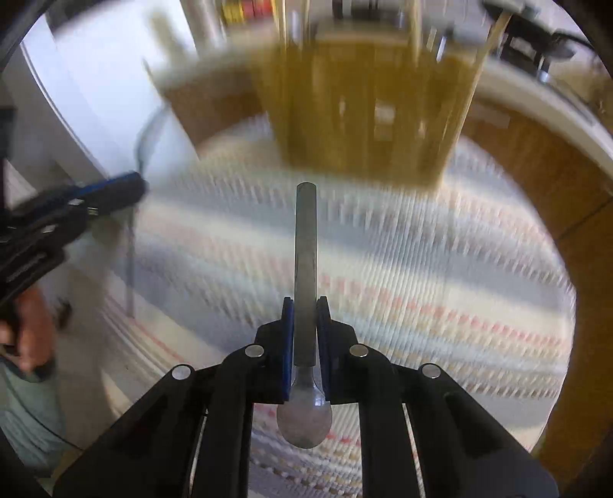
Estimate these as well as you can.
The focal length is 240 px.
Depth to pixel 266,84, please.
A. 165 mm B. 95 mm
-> A
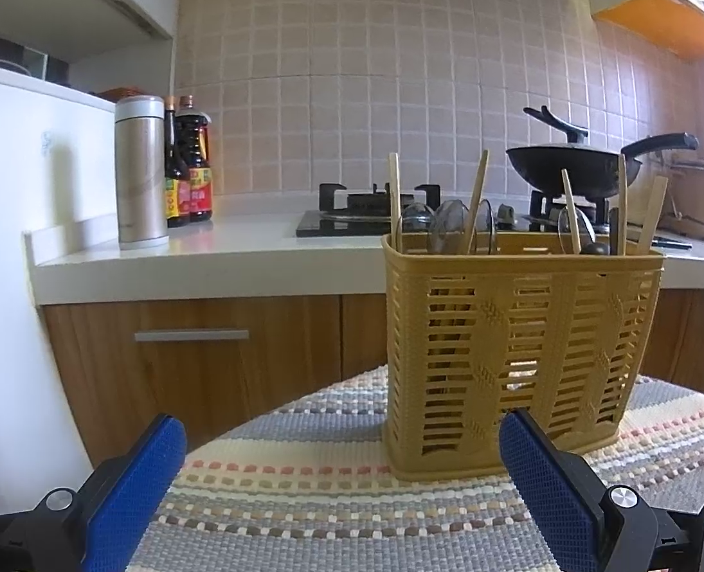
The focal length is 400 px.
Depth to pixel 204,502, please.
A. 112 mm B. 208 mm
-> B
